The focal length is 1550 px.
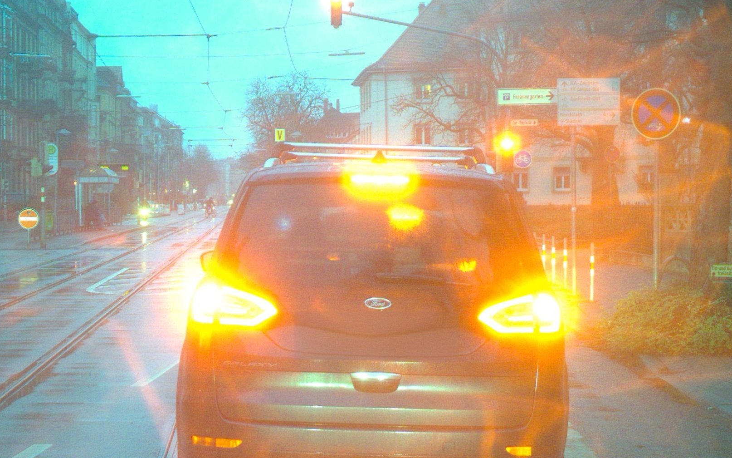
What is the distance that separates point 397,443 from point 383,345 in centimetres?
42

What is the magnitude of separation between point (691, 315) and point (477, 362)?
392 inches

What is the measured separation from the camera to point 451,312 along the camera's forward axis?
6669mm

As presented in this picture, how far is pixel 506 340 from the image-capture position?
6.73 meters

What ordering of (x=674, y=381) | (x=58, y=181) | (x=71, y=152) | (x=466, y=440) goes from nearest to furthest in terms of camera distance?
(x=466, y=440)
(x=674, y=381)
(x=58, y=181)
(x=71, y=152)

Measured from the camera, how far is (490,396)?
21.9 ft

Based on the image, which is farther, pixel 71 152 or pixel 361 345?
pixel 71 152

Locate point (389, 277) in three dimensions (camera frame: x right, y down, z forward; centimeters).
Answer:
(10, 21, 670)

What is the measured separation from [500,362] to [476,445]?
368 millimetres

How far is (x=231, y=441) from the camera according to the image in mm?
6705

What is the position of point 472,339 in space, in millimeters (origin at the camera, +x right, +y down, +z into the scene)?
(464, 478, 6746)

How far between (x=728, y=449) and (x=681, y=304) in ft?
20.8

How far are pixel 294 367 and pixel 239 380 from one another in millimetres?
246

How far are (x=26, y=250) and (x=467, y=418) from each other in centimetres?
4310

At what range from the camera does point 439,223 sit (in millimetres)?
6717

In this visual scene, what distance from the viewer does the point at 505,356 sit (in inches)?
266

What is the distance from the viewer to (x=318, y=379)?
6.66 m

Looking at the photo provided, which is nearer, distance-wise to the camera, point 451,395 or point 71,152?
point 451,395

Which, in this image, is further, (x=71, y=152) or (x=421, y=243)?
(x=71, y=152)

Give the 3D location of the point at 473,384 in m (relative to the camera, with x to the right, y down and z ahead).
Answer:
(0.46, 0.66, 6.66)

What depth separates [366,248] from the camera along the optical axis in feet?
22.0

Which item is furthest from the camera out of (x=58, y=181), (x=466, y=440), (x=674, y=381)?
(x=58, y=181)

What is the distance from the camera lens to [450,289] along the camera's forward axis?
22.1 feet
